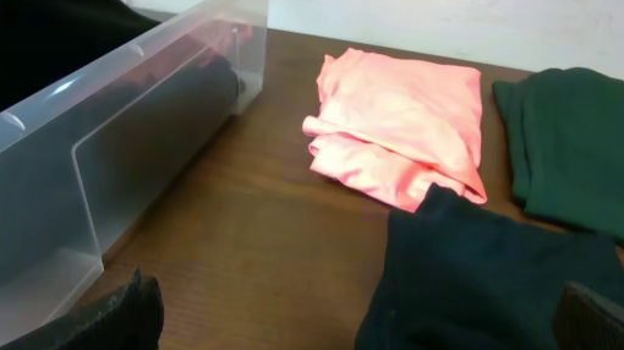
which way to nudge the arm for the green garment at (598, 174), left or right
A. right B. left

A.

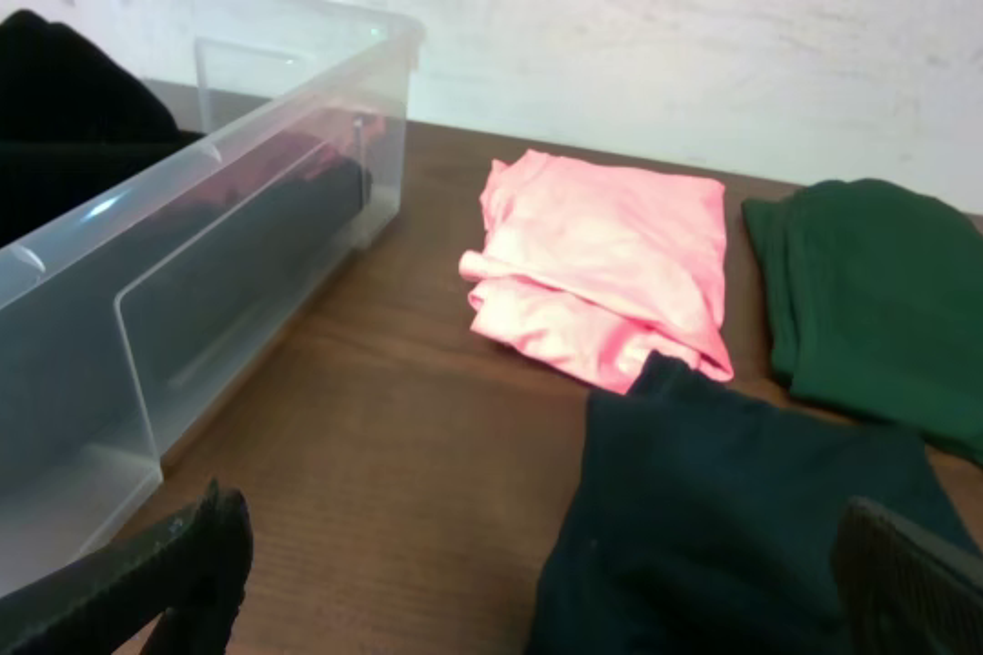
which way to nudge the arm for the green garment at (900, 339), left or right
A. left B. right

B.

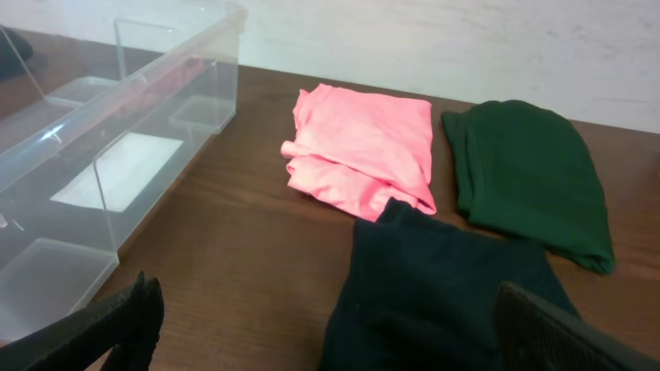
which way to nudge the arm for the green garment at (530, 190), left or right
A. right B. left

A.

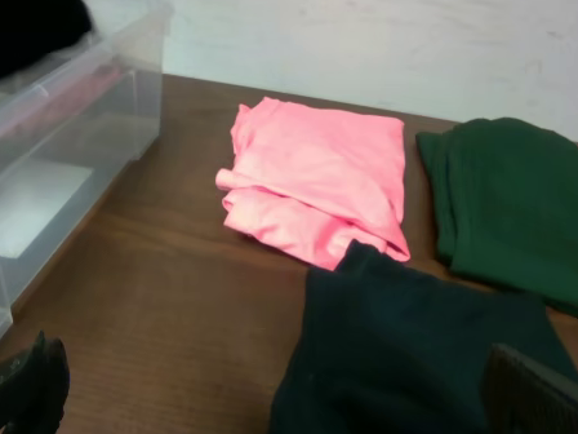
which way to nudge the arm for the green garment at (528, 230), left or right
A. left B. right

B.

